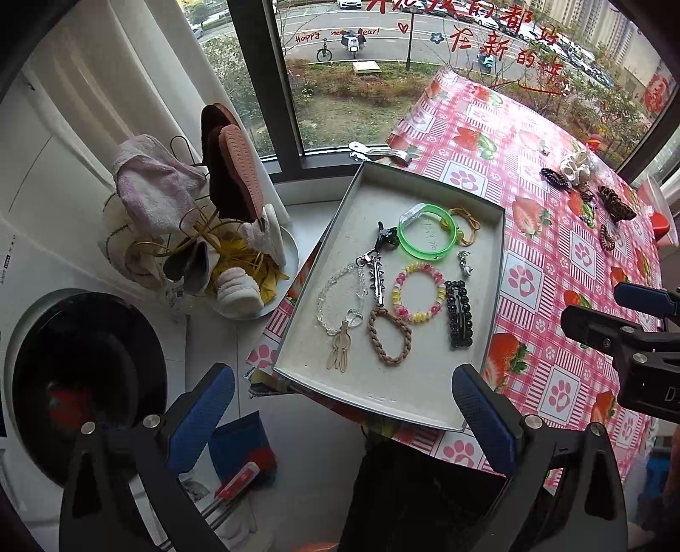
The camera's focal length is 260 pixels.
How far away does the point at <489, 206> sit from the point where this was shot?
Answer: 0.309 meters.
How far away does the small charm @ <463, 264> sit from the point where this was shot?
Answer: 0.305 meters.
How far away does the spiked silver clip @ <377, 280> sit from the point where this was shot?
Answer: 0.300 meters.
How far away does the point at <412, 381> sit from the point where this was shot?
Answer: 0.271 meters.
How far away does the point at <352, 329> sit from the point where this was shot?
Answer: 0.291 meters.
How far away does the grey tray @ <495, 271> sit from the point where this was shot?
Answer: 0.288 meters.
